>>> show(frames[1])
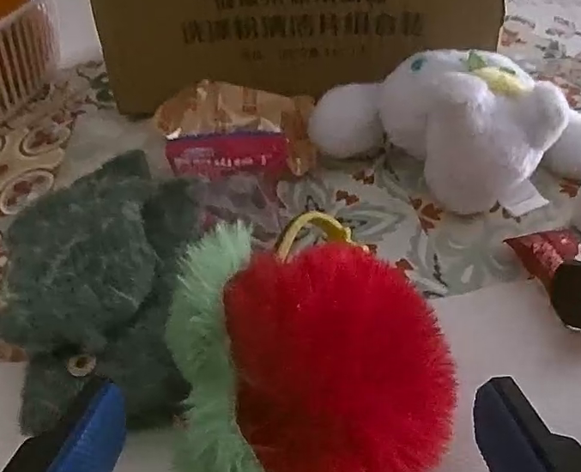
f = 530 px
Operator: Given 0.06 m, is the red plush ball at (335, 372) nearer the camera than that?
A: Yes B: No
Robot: B
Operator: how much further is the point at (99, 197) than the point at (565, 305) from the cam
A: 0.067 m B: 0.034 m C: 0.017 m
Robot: A
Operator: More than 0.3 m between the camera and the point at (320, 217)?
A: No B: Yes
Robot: A
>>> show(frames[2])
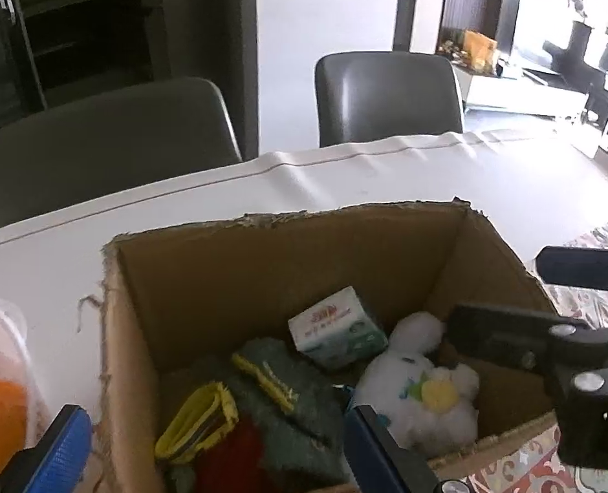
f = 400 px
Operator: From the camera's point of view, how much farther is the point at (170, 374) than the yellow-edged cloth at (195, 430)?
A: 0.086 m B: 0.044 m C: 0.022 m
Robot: A
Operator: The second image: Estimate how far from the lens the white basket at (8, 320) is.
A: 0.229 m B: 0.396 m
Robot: A
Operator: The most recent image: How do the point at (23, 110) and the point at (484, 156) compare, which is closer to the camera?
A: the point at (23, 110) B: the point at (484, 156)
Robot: B
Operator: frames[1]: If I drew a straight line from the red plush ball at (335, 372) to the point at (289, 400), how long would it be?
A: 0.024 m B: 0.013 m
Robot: B
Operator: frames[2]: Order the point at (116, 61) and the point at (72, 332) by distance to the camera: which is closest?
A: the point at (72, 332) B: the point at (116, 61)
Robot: A
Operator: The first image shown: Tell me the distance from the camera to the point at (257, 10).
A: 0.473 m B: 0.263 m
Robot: B
